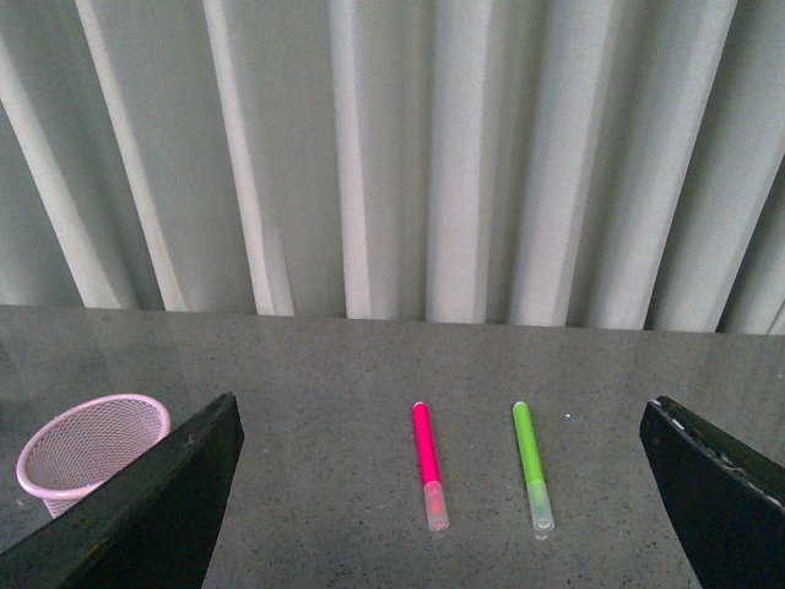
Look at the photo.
**Question:** I want to know how far the pink pen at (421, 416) is from the camera. I need it in centimetres.
**Answer:** 47.2

**Question:** Would you say the green marker is less than 80cm from the gripper's fingertips?
**Answer:** Yes

